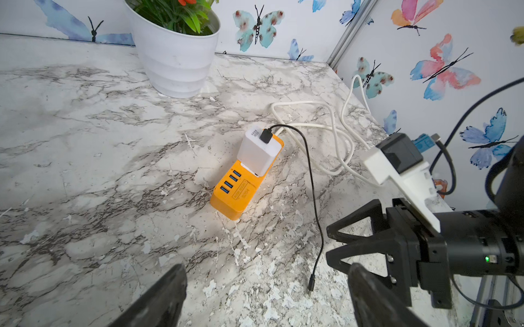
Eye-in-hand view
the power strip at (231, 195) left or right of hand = left
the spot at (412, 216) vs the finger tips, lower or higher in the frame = higher
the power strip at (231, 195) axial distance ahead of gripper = 0.141 m
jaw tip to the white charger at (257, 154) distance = 0.170 m
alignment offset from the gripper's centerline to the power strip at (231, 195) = left by 0.045 m / down by 0.056 m
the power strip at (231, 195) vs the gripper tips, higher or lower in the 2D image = higher
